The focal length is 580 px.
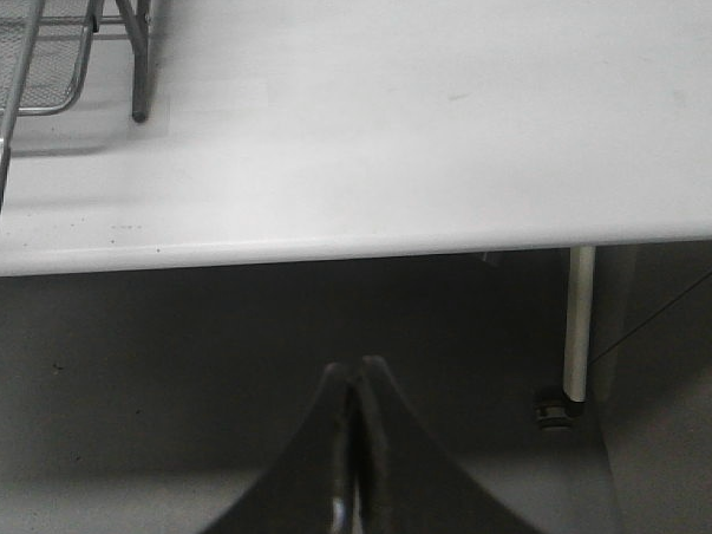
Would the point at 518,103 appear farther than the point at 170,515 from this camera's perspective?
No

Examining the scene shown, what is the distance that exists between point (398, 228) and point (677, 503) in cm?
59.6

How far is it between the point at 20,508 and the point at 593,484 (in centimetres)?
98.6

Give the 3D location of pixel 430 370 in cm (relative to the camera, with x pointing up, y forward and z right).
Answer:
(-19.5, 110.6, 14.0)

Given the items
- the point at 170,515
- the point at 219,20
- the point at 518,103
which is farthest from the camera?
the point at 170,515

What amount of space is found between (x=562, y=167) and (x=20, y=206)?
390mm

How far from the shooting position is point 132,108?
0.44 meters

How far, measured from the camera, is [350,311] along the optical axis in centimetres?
115.4

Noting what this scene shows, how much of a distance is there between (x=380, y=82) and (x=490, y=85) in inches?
3.42

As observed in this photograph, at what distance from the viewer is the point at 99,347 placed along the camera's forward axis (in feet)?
3.70

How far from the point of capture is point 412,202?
0.41 m

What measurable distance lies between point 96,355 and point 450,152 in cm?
92.8

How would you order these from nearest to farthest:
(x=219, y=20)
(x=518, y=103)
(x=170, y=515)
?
(x=518, y=103) < (x=219, y=20) < (x=170, y=515)

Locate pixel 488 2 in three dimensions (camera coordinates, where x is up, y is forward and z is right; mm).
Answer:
(227, 497, 113)

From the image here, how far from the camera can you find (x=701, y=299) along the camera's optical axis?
0.62 m

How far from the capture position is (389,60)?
469 mm

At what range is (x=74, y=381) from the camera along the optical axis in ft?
3.62

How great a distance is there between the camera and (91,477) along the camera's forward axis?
1.03 meters

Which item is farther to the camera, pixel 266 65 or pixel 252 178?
pixel 266 65

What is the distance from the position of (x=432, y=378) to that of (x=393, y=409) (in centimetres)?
103.6

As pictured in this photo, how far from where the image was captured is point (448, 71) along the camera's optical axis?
0.47m

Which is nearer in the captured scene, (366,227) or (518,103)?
(366,227)

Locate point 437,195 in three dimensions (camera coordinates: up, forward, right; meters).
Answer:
(0.051, 0.416, 0.058)
